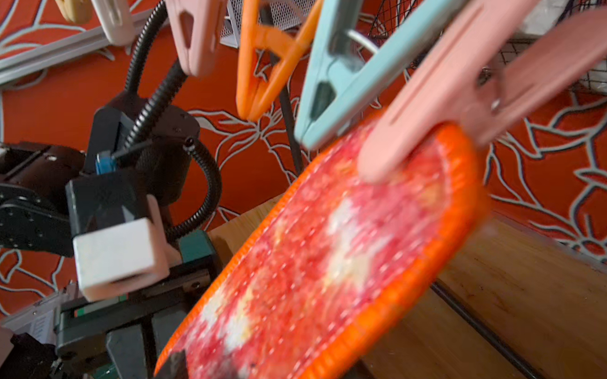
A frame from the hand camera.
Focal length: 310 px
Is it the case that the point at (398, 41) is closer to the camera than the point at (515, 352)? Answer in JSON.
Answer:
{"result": true}
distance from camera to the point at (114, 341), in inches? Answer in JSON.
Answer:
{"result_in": 6.4}
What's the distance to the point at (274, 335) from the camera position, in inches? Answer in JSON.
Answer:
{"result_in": 3.4}
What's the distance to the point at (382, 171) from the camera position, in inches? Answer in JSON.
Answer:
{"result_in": 3.2}
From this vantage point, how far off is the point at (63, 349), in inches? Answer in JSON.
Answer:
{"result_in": 6.4}
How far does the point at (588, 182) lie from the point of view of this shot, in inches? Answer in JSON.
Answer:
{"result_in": 19.0}
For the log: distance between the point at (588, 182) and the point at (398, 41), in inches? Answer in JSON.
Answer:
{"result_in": 21.4}
